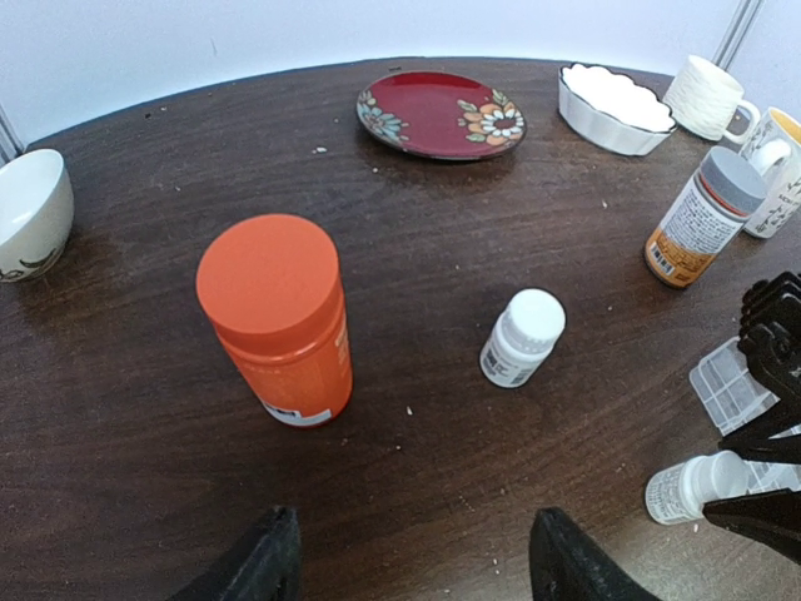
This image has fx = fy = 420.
Q1. What would the camera-frame (x right, y down, z forward) coordinates of the lid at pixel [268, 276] be, in m, if you shifted the origin to the gripper's fingertips?
A1. (-0.050, -0.065, 0.044)

Q2. If the gripper had to move its fingertip point to the white bottle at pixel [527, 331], what x, y, z displacement in m along the camera axes (x right, y down, z forward) would that be?
A2. (0.053, -0.044, 0.099)

